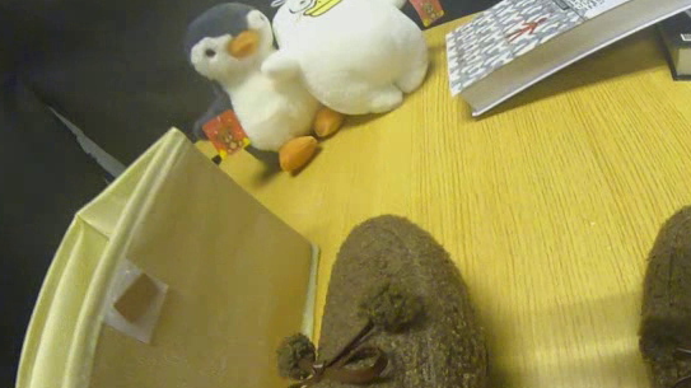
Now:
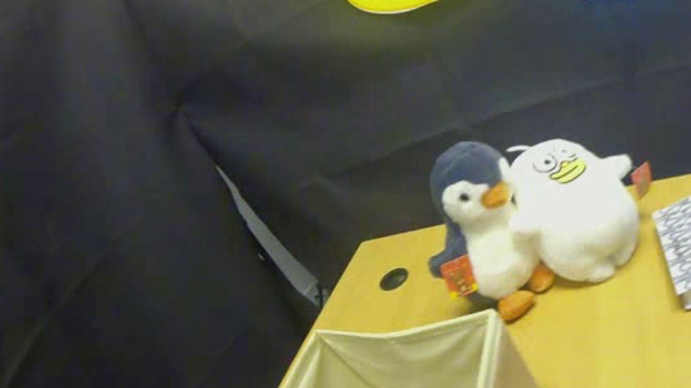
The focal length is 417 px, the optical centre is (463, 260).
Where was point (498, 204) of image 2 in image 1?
[246, 50]
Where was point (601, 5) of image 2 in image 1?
out of view
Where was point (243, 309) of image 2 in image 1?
hidden
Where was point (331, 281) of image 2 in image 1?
hidden
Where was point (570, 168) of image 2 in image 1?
[326, 1]
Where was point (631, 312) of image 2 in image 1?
[415, 133]
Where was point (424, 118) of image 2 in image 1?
hidden
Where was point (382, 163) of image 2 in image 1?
hidden
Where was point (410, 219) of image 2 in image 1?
hidden
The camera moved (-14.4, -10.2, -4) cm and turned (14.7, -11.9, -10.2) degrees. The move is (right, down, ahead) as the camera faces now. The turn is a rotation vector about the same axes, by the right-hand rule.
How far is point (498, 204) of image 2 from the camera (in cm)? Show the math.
Match in image 1: (246, 50)
Lens distortion: too large to triangulate
Depth by eye ≈ 46.3 cm
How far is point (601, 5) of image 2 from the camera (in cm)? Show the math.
Match in image 1: out of view, so can't triangulate
Depth by eye ≈ 55.2 cm
